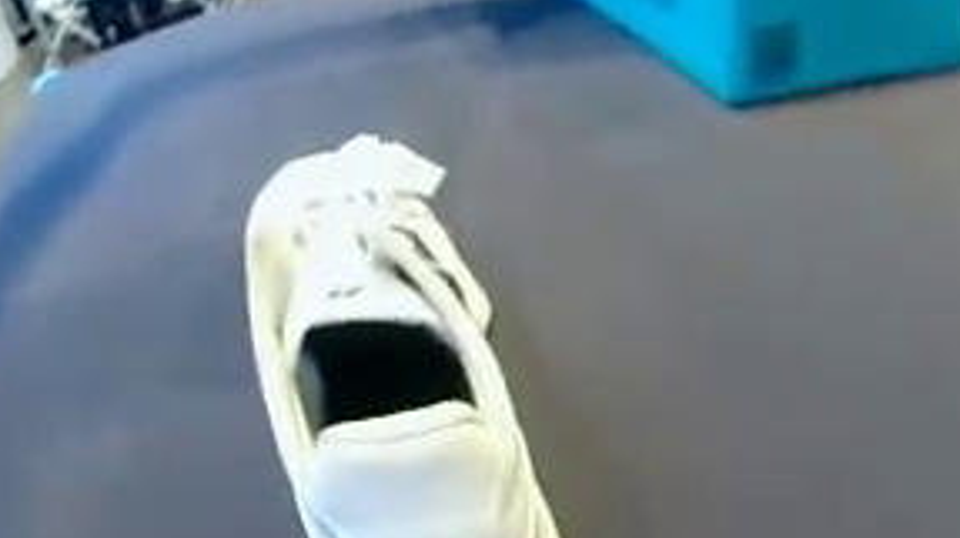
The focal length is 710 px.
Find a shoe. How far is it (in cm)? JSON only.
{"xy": [382, 265], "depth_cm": 24.3}
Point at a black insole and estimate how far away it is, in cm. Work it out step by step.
Pixel: (376, 355)
Edges: (304, 380), (455, 354)
Apparent size = sqrt((455 - 304)^2 + (380 - 354)^2) = 153 px
Actual size ≈ 5.1 cm
Depth = focal length * actual size / apparent size = 710 * 5.1 / 153 = 23.7 cm
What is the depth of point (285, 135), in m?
0.528
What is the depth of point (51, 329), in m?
0.414
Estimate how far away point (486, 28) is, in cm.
61.3
